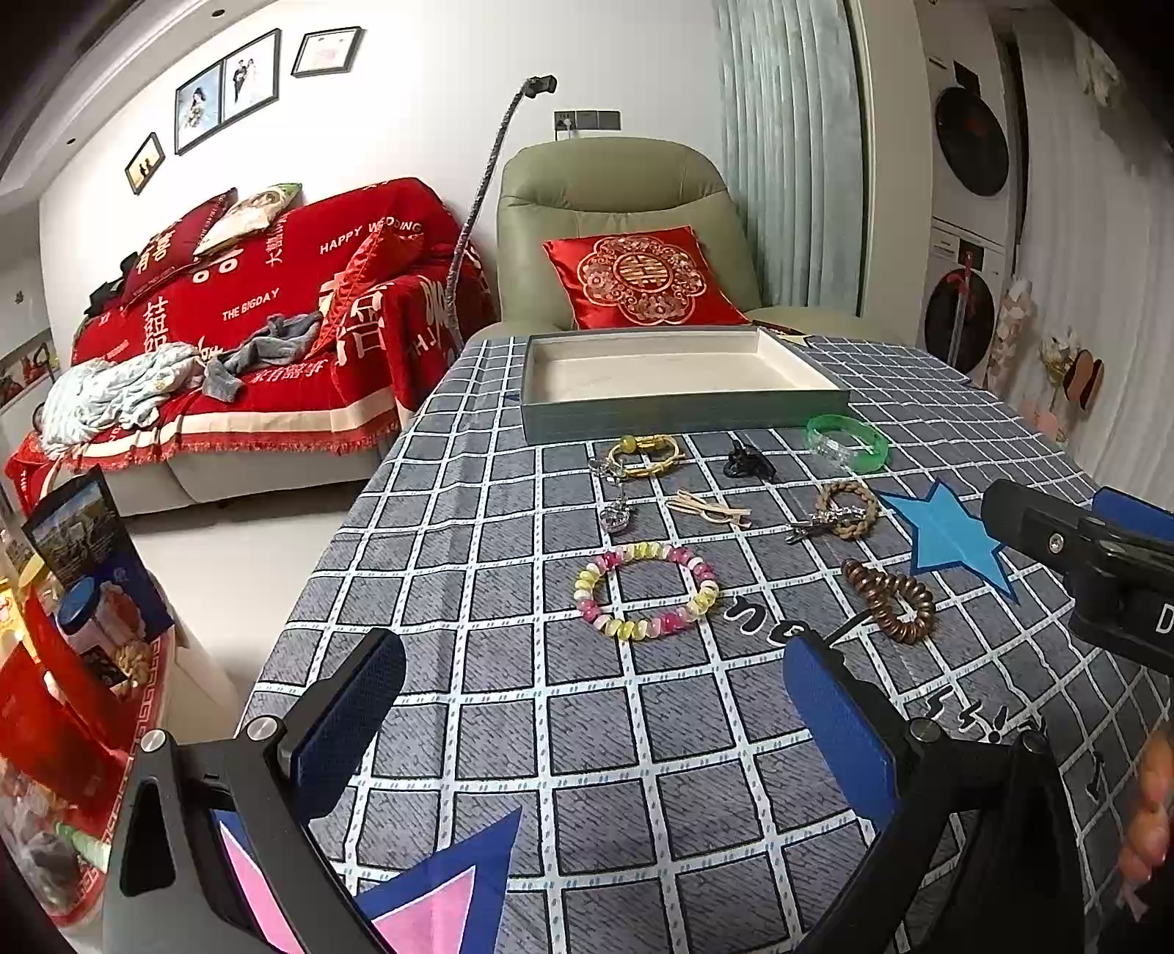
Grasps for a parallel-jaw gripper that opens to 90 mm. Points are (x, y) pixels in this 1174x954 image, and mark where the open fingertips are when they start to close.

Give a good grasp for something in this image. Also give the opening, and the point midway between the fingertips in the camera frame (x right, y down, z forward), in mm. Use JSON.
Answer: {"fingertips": [[839, 618], [929, 586]], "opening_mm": 71, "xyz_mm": [159, 53, 201]}

